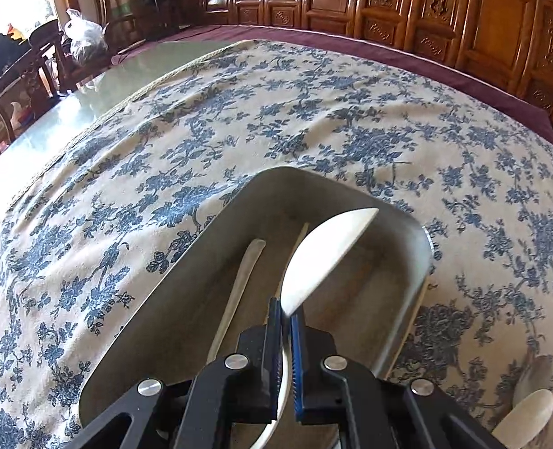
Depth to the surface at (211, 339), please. 17.0 cm.
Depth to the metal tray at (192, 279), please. 16.2 cm.
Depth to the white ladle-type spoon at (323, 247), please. 10.9 cm.
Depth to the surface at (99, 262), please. 21.2 cm.
